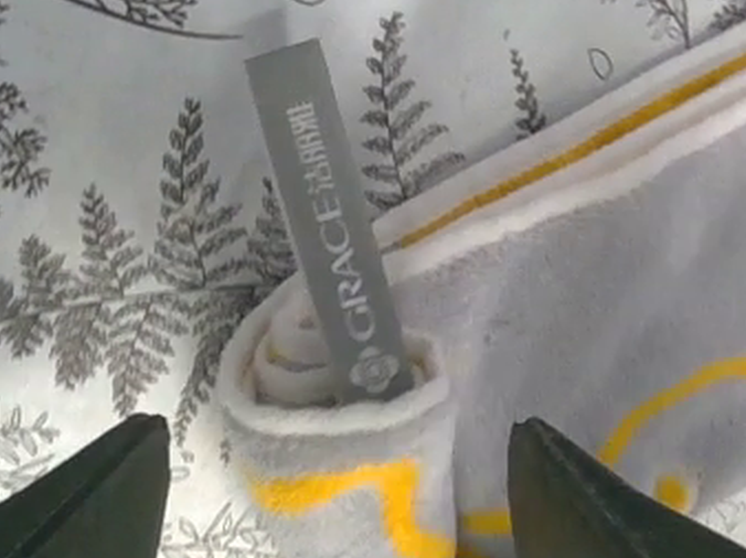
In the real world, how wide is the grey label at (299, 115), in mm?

13 mm

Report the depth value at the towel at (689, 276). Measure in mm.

228 mm

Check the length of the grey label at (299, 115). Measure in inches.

2.3 in

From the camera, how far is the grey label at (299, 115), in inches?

5.8 in

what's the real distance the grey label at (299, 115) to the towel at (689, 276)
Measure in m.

0.122 m

